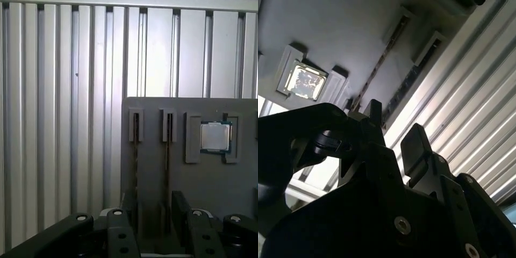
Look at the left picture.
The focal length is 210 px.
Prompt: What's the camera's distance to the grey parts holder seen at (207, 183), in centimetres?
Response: I'd say 24.7 centimetres.

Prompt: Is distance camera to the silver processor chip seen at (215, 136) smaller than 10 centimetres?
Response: nope

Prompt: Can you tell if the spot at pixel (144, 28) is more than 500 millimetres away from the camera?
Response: nope

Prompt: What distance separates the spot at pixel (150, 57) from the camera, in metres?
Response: The camera is 0.250 metres from the spot at pixel (150, 57).

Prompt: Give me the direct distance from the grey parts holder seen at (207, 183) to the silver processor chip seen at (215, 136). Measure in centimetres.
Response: Approximately 5.7 centimetres.

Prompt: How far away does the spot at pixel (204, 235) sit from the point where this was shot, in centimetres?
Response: Depth: 8.8 centimetres.

